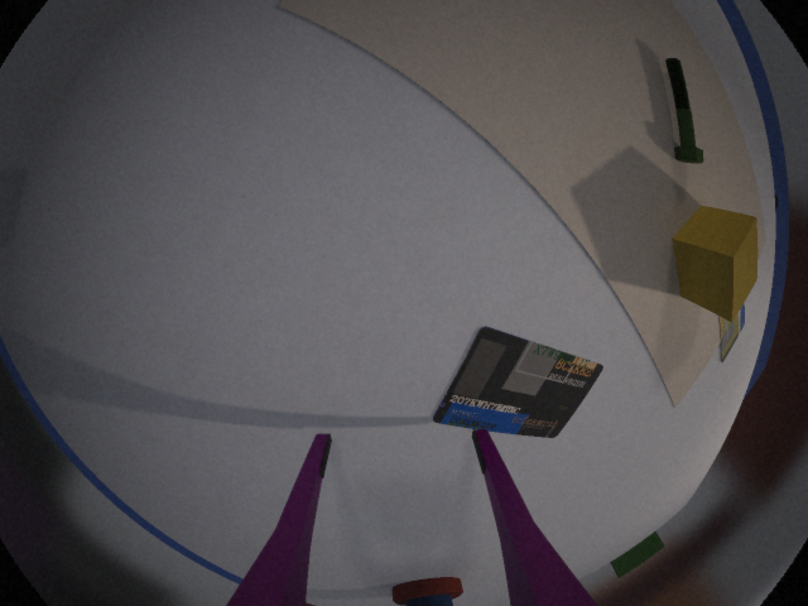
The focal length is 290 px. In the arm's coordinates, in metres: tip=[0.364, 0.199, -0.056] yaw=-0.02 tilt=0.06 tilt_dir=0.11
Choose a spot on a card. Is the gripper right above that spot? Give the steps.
Card: pixel (516, 386)
Where the gripper would land: (400, 424)
Gap right in the picture ≈ 0.057 m
Gap up in the picture ≈ 0.016 m
Picture right, in the arm's axes = (cos(yaw), sin(yaw)) = (cos(-0.02), sin(-0.02)) = (1.000, -0.020)
Picture up, in the arm's axes = (-sin(yaw), cos(yaw)) = (0.020, 1.000)
Move = gap right × picture right + gap up × picture up = 0.057 × (1.000, -0.020) + 0.016 × (0.020, 1.000) = (0.057, 0.015) m
New position = tip + move = (0.364, 0.199) + (0.057, 0.015) = (0.421, 0.214) m
Length of the move = √(0.057² + 0.015²) = 0.059 m
Lined up (within 0.02 m)? 0.059 ≥ 0.02, so no
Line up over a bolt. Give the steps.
Bolt: pixel (687, 143)
Where the gripper would land: (400, 424)
Gap right in the picture ≈ 0.150 m
Gap up in the picture ≈ 0.147 m
Picture right, in the arm's axes = (cos(yaw), sin(yaw)) = (cos(-0.02), sin(-0.02)) = (1.000, -0.020)
Picture up, in the arm's axes = (-sin(yaw), cos(yaw)) = (0.020, 1.000)
Move = gap right × picture right + gap up × picture up = 0.150 × (1.000, -0.020) + 0.147 × (0.020, 1.000) = (0.153, 0.144) m
New position = tip + move = (0.364, 0.199) + (0.153, 0.144) = (0.517, 0.343) m
Length of the move = √(0.153² + 0.144²) = 0.210 m
Already lined up (within 0.02 m)? 0.210 ≥ 0.02, so no
